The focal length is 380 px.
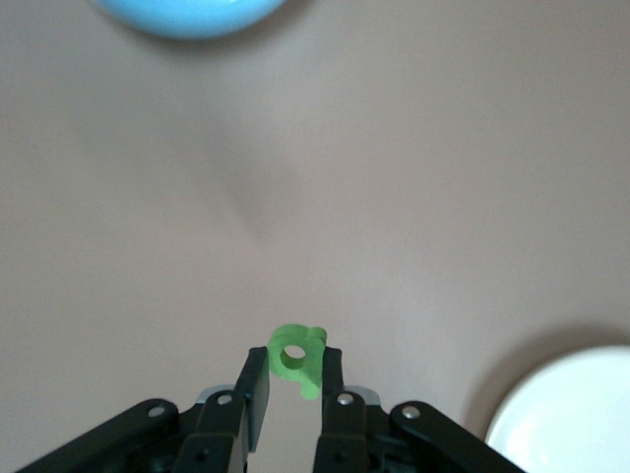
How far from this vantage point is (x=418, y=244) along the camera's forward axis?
11.99 inches

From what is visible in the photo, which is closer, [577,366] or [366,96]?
[366,96]

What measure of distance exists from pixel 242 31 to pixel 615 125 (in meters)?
0.297

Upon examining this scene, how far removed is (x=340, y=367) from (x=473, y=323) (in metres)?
0.210

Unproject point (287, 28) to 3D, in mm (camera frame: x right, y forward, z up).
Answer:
(-22, 279, 156)

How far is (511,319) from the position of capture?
31.6 centimetres

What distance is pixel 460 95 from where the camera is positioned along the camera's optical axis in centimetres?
29.1

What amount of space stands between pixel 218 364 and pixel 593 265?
31.9 cm

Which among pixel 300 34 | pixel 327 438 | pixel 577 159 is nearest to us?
pixel 327 438

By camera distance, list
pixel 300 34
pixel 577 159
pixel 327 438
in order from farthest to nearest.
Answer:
pixel 577 159
pixel 300 34
pixel 327 438

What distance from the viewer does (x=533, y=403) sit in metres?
0.313

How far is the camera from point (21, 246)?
0.959ft

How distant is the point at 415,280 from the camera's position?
12.14 inches

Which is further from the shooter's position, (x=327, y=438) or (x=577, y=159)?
(x=577, y=159)

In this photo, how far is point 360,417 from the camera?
0.110 meters

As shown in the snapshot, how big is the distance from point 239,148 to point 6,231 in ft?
0.625

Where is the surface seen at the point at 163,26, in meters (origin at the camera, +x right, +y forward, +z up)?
(-0.105, 0.258, 0.146)

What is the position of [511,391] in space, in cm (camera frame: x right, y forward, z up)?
(16.5, 32.4, -12.9)

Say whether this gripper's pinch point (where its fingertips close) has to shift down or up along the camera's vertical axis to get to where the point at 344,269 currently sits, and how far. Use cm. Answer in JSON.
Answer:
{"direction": "up", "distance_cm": 3.9}

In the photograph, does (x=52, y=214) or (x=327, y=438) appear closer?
(x=327, y=438)

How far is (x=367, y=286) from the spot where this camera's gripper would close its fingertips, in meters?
0.154

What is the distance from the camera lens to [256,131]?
288mm

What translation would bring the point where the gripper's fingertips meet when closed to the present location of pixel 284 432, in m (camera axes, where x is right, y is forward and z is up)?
(-0.018, 0.157, -0.100)

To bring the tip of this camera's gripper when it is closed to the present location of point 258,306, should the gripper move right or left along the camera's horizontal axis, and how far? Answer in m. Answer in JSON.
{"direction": "left", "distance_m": 0.038}

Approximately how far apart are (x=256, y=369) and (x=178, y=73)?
0.768 feet

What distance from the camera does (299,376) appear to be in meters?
0.159
